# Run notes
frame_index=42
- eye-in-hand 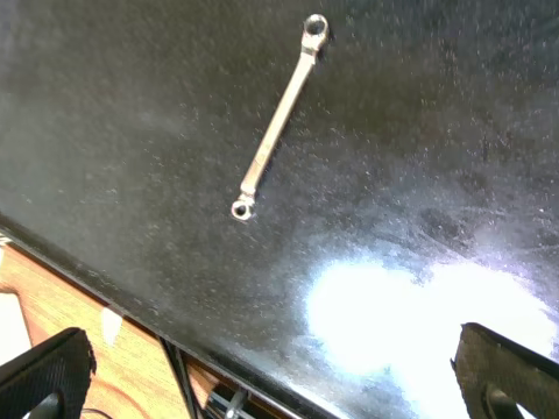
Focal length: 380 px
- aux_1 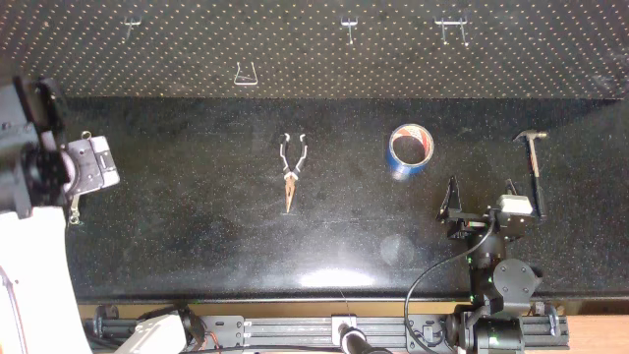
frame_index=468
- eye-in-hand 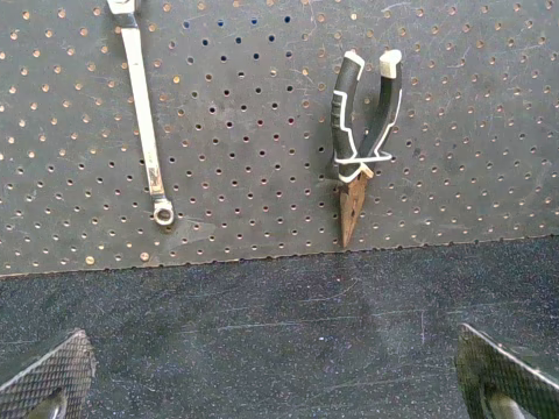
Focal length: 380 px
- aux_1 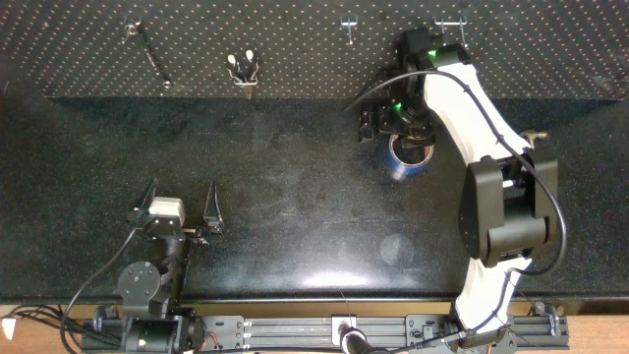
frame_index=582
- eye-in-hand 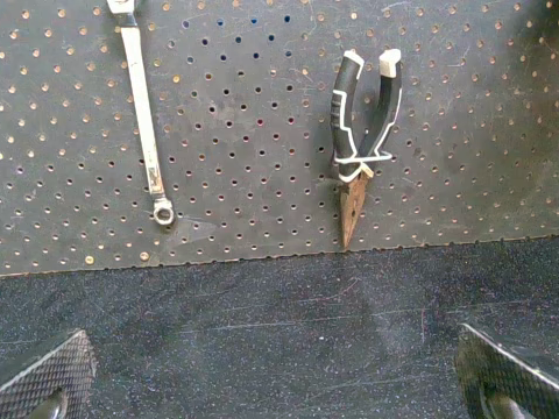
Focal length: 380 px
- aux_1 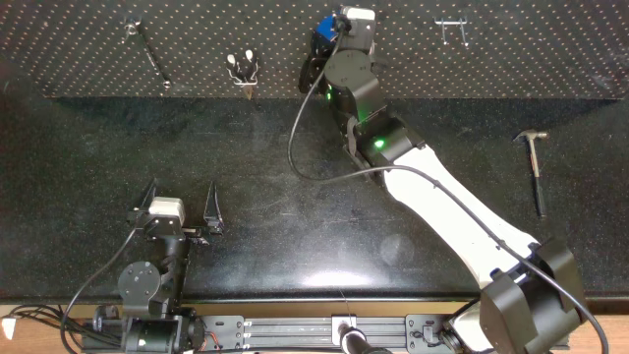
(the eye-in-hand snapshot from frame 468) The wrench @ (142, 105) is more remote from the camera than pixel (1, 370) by 230 millimeters.
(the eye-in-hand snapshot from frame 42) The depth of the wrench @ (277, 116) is 358 millimeters.
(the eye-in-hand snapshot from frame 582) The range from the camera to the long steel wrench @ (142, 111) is 304 millimeters.
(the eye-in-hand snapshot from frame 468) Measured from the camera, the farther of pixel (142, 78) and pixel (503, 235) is pixel (503, 235).
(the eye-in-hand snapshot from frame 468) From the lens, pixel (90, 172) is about 324 millimeters away.
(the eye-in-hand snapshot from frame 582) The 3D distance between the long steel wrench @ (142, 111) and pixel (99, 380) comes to 207 millimeters.
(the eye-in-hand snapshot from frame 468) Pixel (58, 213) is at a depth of 337 millimeters.
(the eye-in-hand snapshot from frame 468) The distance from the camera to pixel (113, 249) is 356 millimeters.
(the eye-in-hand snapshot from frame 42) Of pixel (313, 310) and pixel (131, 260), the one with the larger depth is pixel (131, 260).
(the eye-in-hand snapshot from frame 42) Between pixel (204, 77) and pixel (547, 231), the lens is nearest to pixel (547, 231).
